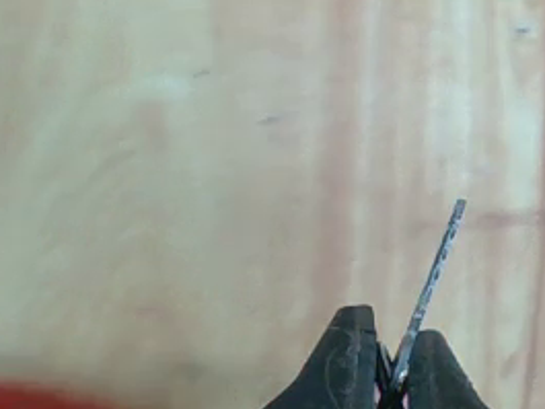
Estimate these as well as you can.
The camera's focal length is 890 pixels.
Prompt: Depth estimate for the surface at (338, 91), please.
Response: About 8.9 in from the camera.

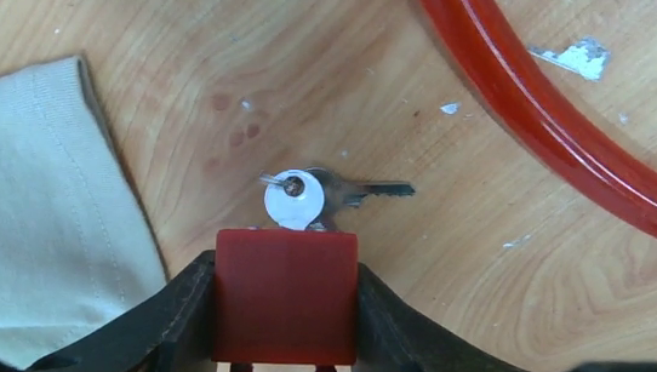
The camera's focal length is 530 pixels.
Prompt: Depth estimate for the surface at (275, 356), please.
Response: About 4.4 in from the camera.

